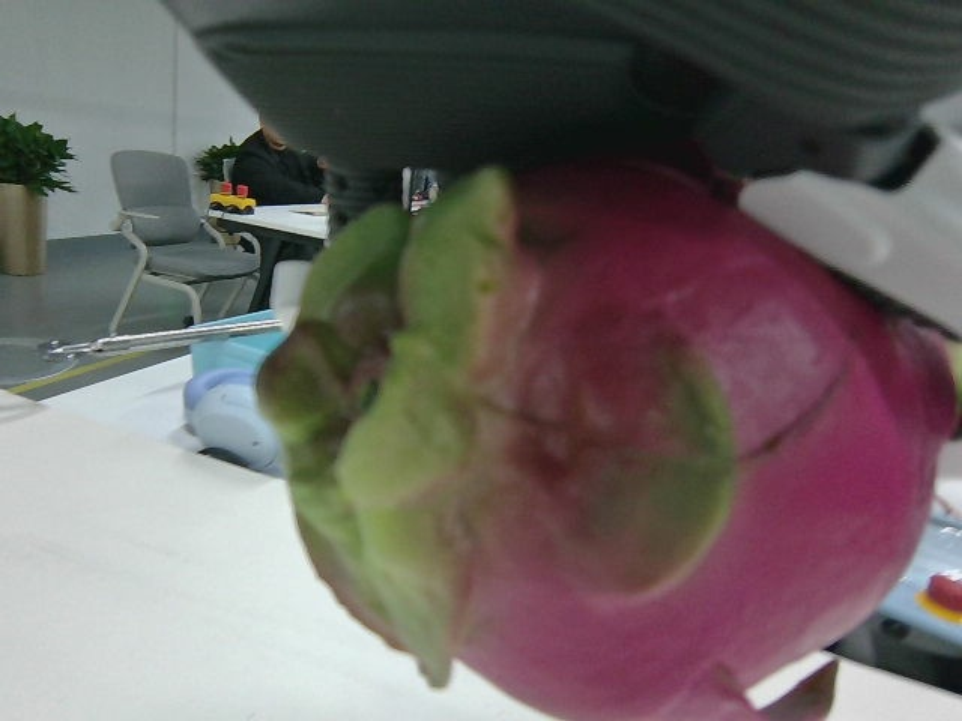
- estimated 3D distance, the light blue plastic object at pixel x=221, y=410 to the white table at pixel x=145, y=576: 0.173 m
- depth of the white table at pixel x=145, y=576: 0.434 m
